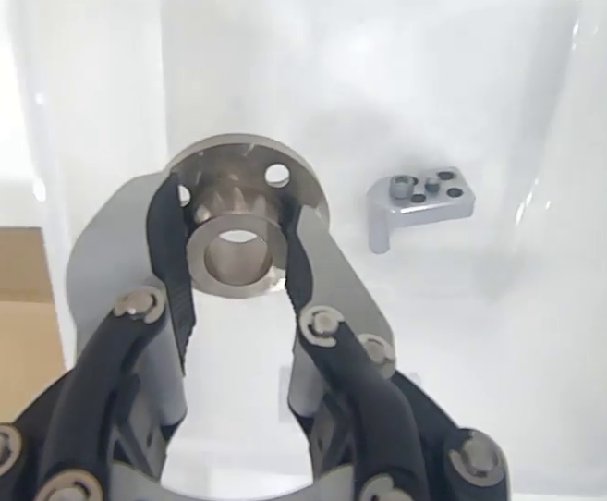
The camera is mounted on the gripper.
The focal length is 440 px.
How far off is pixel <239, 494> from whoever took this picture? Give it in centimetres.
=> About 30.9 cm.
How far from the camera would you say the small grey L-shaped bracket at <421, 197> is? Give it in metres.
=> Looks like 0.194 m.
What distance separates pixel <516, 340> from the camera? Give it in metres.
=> About 0.260 m from the camera.
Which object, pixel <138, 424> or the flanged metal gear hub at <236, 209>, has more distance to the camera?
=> That's the flanged metal gear hub at <236, 209>.
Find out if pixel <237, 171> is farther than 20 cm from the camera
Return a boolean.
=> False
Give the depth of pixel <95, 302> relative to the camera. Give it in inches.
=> About 3.7 in.
